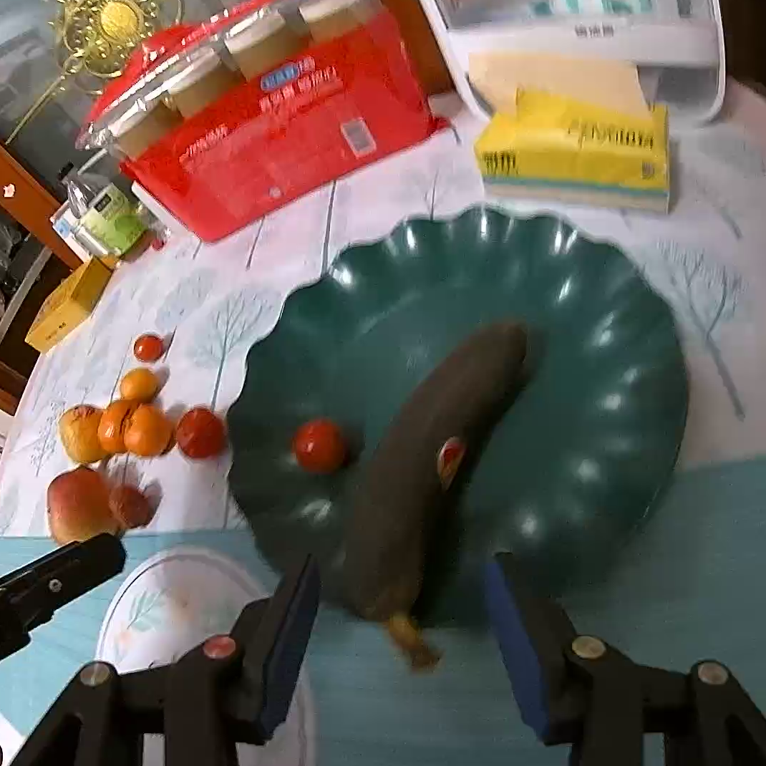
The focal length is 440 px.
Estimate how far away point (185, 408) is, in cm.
31.0
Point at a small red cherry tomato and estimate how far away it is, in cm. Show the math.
Location: (318, 442)
Opposite edges: (310, 421), (328, 473)
Span in the image = √((328 - 310)² + (473 - 421)²) = 55 px
Physical span ≈ 2.8 cm
Depth = focal length × physical span / span in the image = 440 × 2.8 / 55 = 22.4 cm
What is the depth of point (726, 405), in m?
0.169
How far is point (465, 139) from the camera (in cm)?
33.9
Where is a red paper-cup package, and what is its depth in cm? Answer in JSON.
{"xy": [239, 112], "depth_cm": 27.9}
